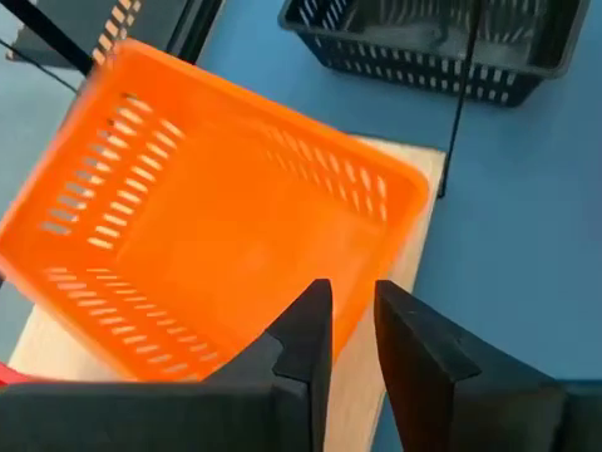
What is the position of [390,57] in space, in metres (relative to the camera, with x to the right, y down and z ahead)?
(0.051, -0.095, 0.227)

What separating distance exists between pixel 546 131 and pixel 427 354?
0.214 metres

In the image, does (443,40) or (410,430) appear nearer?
(410,430)

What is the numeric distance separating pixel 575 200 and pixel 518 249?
41 millimetres

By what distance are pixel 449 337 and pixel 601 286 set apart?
0.182m

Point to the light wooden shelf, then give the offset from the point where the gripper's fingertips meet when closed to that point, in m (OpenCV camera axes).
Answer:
(355, 379), offset (0.009, 0.049, 0.071)

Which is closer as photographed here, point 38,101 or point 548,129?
point 548,129

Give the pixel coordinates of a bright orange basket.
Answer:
[217, 234]

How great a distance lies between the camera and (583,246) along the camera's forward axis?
0.206 metres

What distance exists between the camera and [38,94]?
5.014 ft

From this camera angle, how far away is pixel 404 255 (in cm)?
19.0

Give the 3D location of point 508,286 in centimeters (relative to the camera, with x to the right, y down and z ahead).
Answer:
(11.1, 3.3, 21.1)

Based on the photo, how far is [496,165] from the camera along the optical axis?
230mm

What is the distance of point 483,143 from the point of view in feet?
0.772

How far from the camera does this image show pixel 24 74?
1.580m

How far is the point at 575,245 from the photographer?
20.7 cm

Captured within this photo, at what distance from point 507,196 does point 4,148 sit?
175.6 centimetres

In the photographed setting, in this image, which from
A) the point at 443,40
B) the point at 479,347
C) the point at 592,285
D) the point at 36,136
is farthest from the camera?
the point at 36,136

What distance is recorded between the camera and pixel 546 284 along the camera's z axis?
0.206 m
